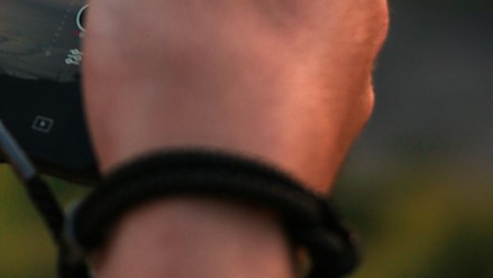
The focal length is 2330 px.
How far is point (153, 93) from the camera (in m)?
0.542
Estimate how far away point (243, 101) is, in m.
0.536
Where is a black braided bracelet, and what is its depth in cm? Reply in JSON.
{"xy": [233, 186], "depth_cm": 51.4}
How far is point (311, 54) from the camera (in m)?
0.553
